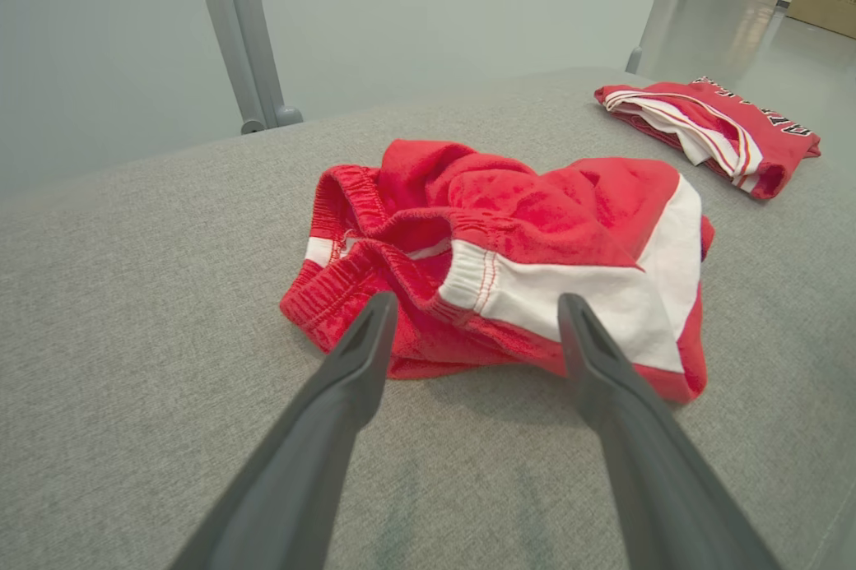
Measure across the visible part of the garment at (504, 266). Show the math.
Actual span ≈ 21.0 cm
Endpoints: (306, 251), (698, 282)
Span in pixels = sqrt((698 - 306)^2 + (282 - 251)^2) = 393 px
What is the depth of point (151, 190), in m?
0.28
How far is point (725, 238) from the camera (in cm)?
29.6
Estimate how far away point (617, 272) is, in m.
0.15
